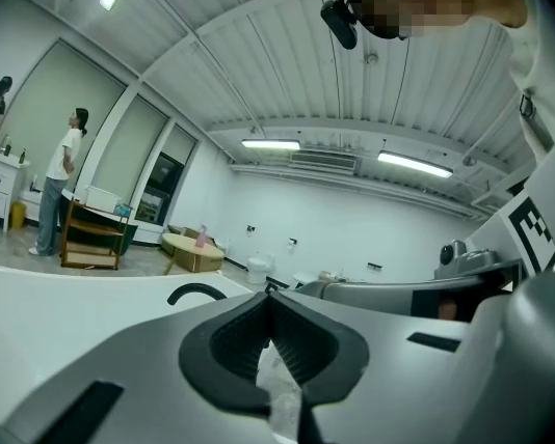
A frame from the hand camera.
> What's the z-distance of the spout at (193, 287) from the camera?
(A) 0.90 m
(B) 1.50 m
(C) 0.54 m
(D) 0.32 m
(D) 0.32 m
> distance camera the surface at (331, 197)
(A) 3.28 m
(B) 1.79 m
(A) 3.28 m
> Work out how far the surface at (188, 165) is from the camera's viewpoint.
(A) 5.10 m
(B) 8.94 m
(C) 2.91 m
(D) 15.67 m
(C) 2.91 m
> Okay, the surface at (331, 242) versus the surface at (286, 105): which one's closer to the camera?
(A) the surface at (331, 242)
(B) the surface at (286, 105)
(B) the surface at (286, 105)
> Can you tell how far the surface at (259, 174) is from the camera?
(A) 2.00 m
(B) 3.94 m
(B) 3.94 m
